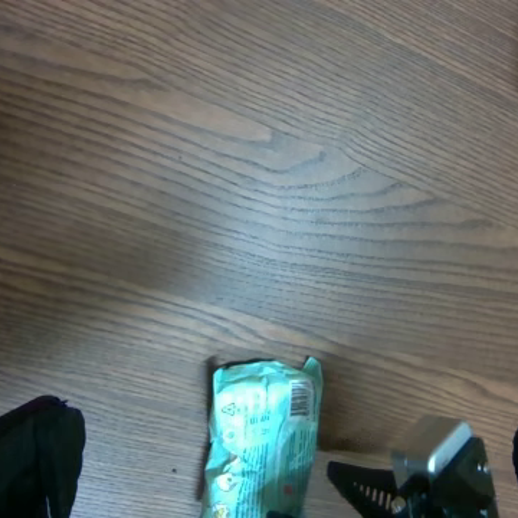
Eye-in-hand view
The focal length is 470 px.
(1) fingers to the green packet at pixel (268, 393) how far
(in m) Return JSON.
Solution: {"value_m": 0.216}
